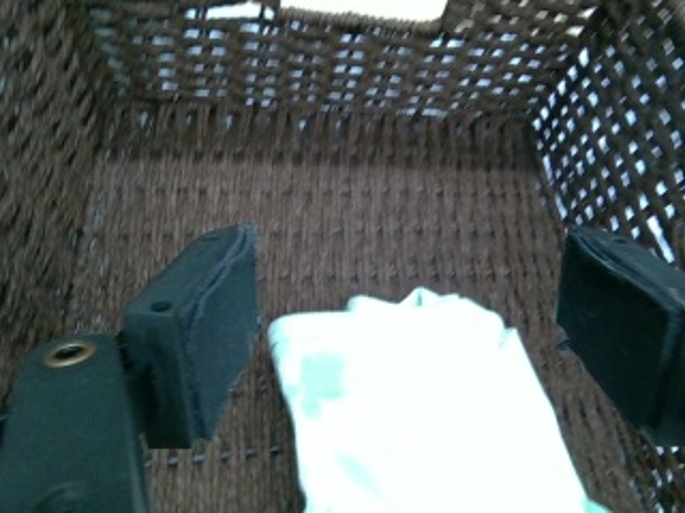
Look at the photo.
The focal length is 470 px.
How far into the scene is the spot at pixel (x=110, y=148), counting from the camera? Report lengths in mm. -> Approximately 250 millimeters.
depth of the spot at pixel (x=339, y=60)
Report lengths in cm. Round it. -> I'd say 25 centimeters.
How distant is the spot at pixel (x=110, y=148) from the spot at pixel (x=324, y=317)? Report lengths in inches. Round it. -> About 6 inches apart.
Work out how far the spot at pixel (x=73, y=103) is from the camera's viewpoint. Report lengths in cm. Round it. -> Roughly 22 centimeters from the viewpoint.
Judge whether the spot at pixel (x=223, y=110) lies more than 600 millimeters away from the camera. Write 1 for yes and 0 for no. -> 0
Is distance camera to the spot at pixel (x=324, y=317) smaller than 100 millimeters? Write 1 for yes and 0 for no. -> 0
